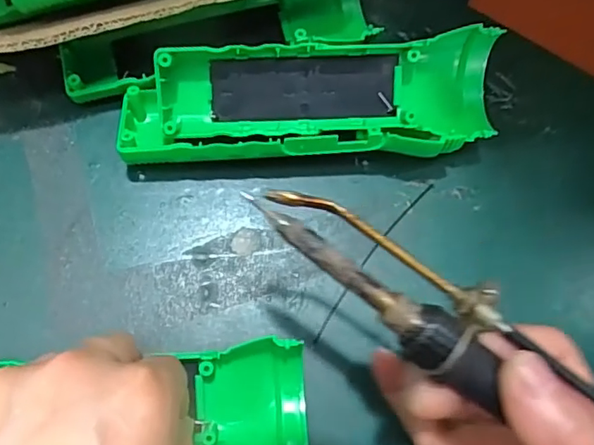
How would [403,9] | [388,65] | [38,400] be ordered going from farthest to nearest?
[403,9] > [388,65] > [38,400]

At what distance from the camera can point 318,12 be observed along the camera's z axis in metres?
0.31

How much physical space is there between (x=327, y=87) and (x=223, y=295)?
11.6 centimetres

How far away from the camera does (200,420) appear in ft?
0.78

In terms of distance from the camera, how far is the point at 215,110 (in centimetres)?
27.8

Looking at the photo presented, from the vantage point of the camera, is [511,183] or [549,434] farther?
[511,183]

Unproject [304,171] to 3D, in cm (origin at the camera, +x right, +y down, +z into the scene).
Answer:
(0.4, -2.7, 28.9)

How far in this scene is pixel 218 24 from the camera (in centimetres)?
30.7

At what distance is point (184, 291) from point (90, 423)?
11.4 cm

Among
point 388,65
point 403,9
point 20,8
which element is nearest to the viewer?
point 20,8

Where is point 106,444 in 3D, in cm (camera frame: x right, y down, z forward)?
(-5.3, 6.2, 14.9)

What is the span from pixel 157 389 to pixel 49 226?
0.14m

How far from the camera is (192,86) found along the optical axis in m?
0.28

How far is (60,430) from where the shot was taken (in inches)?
5.91

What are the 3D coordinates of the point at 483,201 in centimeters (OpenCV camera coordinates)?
(9.7, -1.1, 29.1)

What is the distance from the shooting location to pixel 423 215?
11.32 inches

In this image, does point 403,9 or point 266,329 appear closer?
point 266,329

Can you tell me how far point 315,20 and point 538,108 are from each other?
0.433ft

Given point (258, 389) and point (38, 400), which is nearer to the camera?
point (38, 400)

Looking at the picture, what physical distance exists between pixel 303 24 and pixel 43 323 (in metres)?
0.21

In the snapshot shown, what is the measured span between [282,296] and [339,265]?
0.293 ft

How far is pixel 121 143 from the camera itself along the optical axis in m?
0.25

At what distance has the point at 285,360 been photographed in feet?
0.81
